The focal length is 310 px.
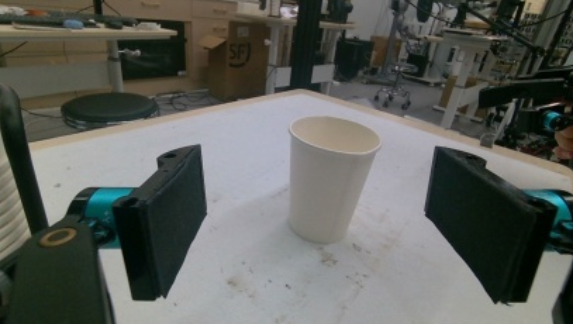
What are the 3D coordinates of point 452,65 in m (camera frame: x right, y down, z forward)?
(2.488, -1.446, 4.526)

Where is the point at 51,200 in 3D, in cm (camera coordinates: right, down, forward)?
(-20.8, 3.4, 27.0)

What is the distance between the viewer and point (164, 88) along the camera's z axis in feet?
8.828

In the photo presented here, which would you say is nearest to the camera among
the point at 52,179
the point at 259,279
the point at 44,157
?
the point at 259,279

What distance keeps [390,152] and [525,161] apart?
0.765 feet

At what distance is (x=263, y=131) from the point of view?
0.466 metres

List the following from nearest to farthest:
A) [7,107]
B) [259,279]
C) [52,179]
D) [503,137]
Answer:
[7,107] → [259,279] → [52,179] → [503,137]

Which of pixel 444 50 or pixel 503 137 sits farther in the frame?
pixel 444 50

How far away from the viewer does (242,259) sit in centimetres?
23.2

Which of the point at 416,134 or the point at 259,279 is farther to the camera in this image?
the point at 416,134

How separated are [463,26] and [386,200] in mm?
1666

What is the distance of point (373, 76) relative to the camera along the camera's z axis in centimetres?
434.0

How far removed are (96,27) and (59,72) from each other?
0.379 metres

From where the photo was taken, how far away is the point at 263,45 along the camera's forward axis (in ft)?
8.792

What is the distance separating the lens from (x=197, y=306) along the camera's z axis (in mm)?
193

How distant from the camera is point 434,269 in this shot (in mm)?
244

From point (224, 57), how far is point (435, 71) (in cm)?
351.6

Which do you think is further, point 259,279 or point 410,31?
point 410,31

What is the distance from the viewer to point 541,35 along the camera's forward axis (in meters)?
1.434

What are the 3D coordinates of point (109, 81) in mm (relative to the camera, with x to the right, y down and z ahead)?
(-1042, -476, 1790)

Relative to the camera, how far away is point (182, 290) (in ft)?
0.662

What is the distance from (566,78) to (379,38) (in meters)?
4.843

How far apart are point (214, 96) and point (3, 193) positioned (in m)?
2.755
